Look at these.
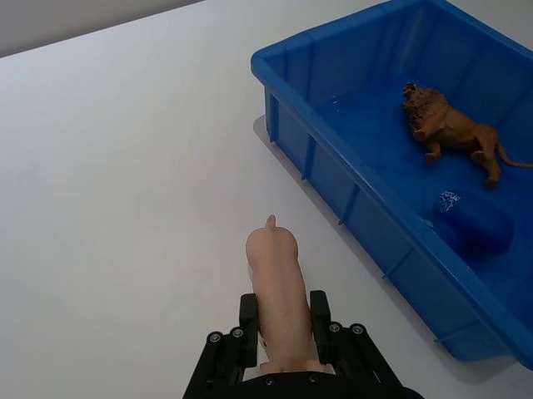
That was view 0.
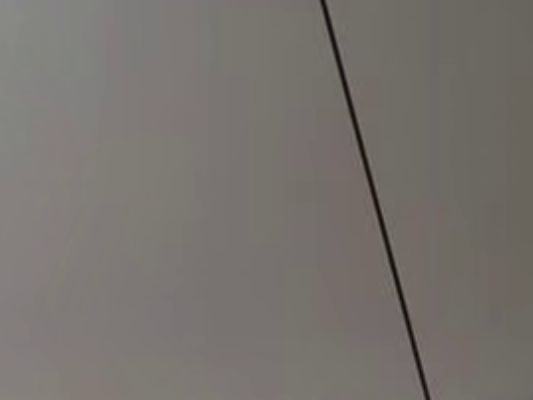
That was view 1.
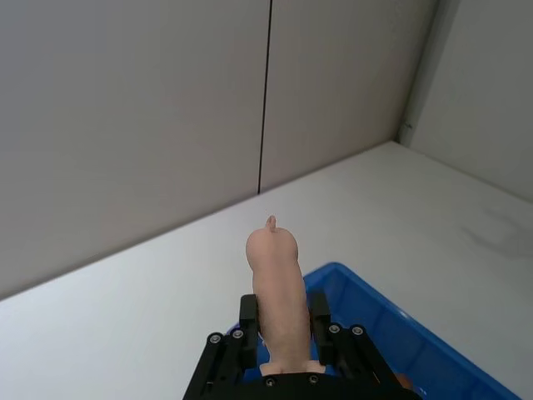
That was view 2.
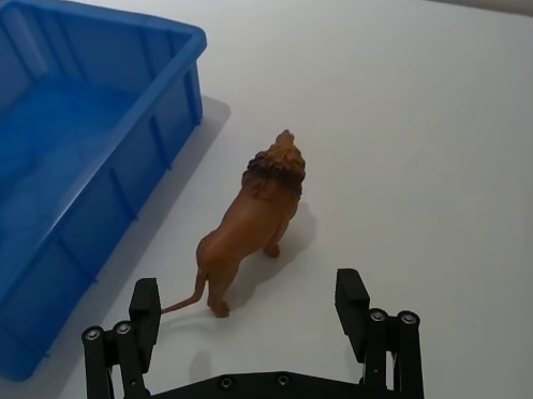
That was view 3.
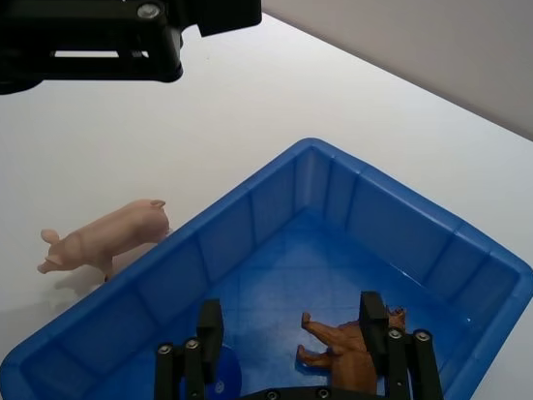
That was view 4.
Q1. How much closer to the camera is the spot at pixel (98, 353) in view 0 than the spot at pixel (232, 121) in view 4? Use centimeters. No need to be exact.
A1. 24 centimeters

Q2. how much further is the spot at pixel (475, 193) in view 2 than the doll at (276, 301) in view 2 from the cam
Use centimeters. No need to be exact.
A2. ~49 centimeters

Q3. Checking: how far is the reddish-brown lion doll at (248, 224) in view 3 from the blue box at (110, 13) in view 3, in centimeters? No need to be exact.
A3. ~20 centimeters

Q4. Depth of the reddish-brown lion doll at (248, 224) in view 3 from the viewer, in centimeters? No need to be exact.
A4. ~22 centimeters

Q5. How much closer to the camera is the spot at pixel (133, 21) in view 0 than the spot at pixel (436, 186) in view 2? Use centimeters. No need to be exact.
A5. 30 centimeters

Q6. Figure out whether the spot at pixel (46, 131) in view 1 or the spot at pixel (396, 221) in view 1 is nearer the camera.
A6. the spot at pixel (46, 131) in view 1

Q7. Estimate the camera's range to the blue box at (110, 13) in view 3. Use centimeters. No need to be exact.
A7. ~30 centimeters

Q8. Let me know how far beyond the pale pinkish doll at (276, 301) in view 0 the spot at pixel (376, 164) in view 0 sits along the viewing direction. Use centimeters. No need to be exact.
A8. ~9 centimeters

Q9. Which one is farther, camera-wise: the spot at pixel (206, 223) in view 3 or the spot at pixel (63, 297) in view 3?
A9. the spot at pixel (206, 223) in view 3

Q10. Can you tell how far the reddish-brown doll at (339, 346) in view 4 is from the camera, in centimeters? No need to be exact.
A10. ~24 centimeters

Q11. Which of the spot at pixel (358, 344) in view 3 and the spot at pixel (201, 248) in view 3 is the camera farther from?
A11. the spot at pixel (201, 248) in view 3

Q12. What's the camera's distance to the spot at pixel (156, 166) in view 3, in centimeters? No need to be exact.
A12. ~29 centimeters

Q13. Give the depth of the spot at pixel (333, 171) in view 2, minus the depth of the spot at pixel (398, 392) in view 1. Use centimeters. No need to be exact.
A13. 11 centimeters

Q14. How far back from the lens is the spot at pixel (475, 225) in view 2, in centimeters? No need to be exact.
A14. ~57 centimeters

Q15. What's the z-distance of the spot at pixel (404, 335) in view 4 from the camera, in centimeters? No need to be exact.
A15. ~15 centimeters

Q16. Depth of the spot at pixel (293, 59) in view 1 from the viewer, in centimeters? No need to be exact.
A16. ~52 centimeters

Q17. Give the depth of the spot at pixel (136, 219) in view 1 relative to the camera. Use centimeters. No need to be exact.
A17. ~49 centimeters

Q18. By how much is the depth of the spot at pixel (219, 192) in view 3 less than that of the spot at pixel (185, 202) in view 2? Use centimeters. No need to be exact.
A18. 20 centimeters

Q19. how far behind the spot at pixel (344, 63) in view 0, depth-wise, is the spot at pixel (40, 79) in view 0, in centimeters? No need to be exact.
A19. ~4 centimeters

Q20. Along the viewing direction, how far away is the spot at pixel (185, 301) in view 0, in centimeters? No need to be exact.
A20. ~21 centimeters

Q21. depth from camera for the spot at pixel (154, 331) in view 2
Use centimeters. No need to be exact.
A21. ~36 centimeters

